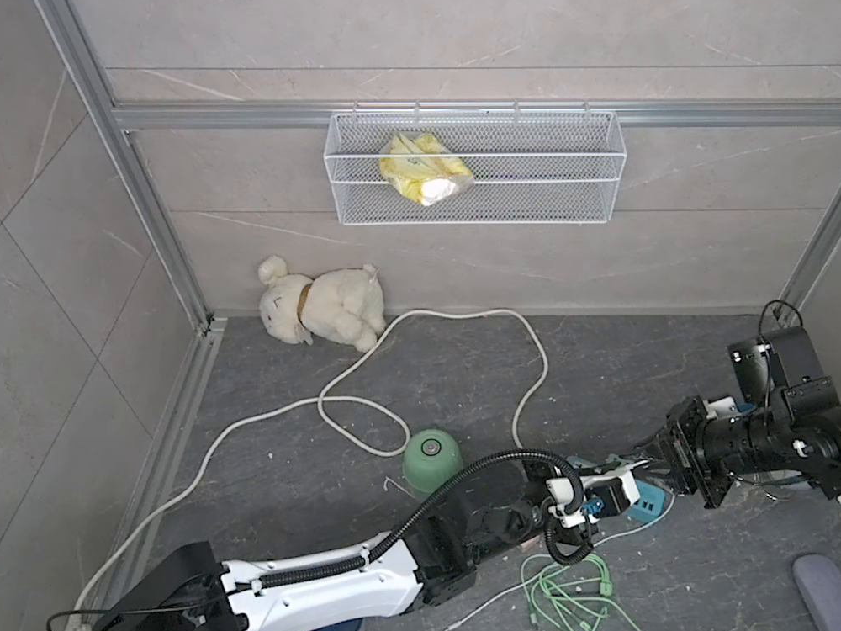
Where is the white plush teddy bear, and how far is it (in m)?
(343, 304), 1.112 m
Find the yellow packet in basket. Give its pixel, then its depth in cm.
(418, 163), 87.1 cm
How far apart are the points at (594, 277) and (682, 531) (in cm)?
51.2
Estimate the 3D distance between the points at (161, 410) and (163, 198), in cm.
38.7
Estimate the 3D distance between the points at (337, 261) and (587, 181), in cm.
50.7
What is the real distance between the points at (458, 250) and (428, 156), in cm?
28.6
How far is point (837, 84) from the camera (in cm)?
92.2
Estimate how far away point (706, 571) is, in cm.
90.0
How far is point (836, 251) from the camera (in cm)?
112.3
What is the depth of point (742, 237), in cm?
113.5
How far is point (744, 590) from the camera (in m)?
0.885
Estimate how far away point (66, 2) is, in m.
0.814
